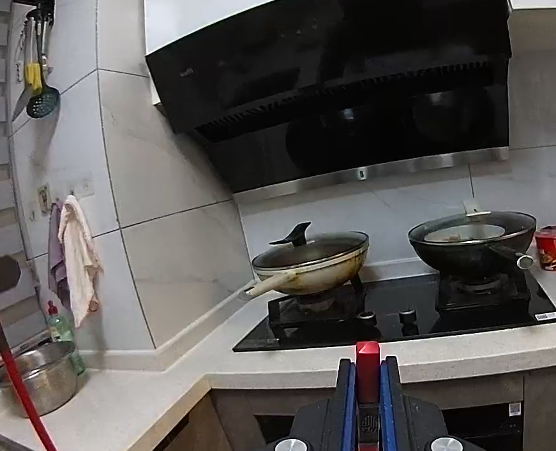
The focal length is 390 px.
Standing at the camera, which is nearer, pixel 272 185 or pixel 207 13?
pixel 207 13

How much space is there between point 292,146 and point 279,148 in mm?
39

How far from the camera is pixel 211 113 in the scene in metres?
1.02

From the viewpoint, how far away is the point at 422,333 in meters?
0.76

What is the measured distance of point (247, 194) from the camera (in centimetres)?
137.1

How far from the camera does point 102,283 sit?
0.95 m

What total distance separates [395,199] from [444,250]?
39.7 centimetres

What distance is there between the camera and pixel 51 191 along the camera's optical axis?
3.227ft

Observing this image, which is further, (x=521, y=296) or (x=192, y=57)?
(x=192, y=57)

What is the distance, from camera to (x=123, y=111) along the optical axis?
0.94 metres

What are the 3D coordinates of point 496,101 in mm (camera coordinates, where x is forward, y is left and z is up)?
(900, -554, 350)

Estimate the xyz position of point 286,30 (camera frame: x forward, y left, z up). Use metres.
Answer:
(0.856, 0.002, 0.457)

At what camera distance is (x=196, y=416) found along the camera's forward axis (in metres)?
0.79

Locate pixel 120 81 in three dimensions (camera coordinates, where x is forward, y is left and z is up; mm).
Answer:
(935, 427, 377)

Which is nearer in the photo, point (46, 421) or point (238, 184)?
point (46, 421)

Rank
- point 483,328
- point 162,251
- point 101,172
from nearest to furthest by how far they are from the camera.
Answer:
1. point 483,328
2. point 101,172
3. point 162,251

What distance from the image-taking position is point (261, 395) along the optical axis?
0.81 meters

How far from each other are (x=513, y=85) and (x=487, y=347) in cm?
83.3

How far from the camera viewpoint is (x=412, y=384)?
0.67m

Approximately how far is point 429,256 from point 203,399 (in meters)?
0.63

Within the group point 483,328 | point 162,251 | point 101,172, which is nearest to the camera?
point 483,328

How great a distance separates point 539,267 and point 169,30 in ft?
4.06

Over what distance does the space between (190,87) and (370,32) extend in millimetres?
479
